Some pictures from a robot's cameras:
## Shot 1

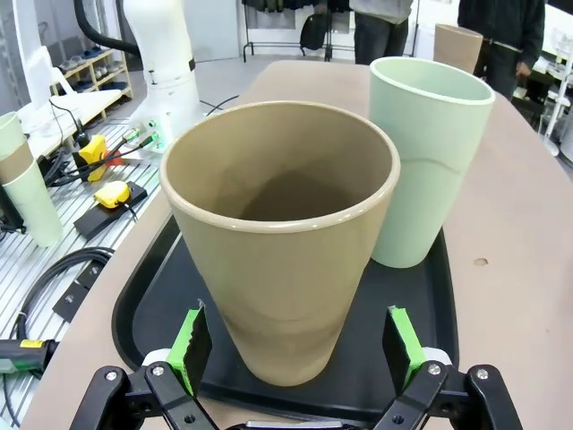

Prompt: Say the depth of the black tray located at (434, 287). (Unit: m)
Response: 0.251 metres

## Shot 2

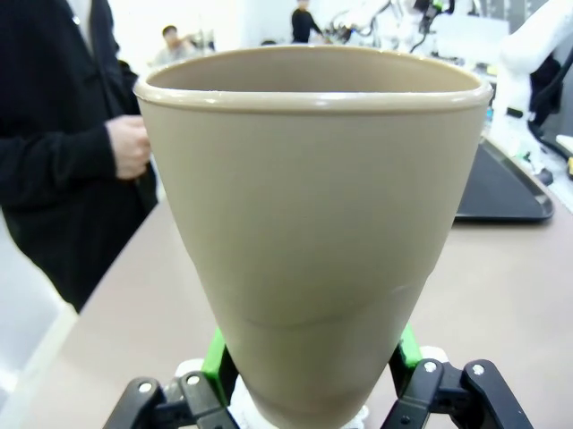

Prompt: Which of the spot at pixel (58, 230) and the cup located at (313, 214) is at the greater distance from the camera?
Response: the spot at pixel (58, 230)

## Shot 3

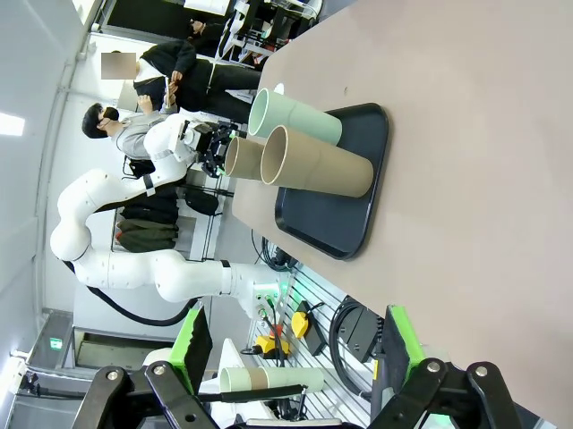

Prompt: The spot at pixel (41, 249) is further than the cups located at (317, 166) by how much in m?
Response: 3.010 metres

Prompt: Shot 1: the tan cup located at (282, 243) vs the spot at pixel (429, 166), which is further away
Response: the spot at pixel (429, 166)

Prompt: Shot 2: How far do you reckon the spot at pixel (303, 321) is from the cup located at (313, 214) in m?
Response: 0.031 metres

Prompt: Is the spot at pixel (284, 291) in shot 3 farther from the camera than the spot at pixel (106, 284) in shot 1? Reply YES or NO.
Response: YES

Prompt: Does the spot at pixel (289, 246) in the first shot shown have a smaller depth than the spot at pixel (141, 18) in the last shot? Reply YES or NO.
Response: YES

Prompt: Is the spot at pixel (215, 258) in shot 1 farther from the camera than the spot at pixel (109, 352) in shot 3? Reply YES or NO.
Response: NO

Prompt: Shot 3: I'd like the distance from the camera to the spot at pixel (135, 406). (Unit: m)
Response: 0.085 metres

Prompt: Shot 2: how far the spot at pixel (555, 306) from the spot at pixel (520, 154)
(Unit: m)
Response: 0.738 metres

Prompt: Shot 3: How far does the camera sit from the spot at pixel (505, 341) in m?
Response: 0.262 metres

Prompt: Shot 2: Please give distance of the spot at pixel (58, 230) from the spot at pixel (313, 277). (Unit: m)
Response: 0.514 metres

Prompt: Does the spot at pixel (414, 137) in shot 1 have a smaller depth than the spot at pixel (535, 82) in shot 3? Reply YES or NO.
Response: YES

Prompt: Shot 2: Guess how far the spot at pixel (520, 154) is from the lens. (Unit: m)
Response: 0.763 metres

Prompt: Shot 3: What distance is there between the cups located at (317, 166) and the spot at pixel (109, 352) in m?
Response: 5.162 metres

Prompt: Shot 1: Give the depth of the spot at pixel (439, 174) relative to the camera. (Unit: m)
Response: 0.192 metres

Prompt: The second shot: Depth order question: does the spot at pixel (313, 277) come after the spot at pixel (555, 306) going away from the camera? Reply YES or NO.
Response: NO

